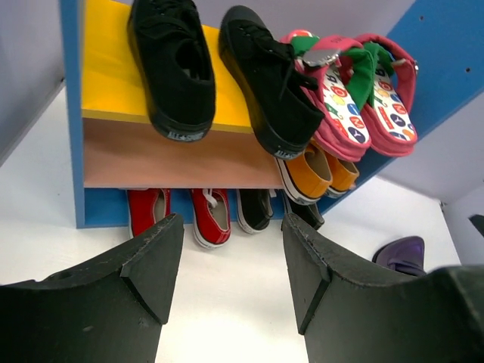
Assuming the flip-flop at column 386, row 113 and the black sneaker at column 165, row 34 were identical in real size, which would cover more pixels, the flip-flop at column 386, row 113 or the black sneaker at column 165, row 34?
the black sneaker

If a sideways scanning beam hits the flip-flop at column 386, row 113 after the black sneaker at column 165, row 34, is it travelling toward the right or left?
right

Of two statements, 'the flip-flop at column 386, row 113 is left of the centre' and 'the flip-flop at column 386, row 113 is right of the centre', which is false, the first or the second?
the first

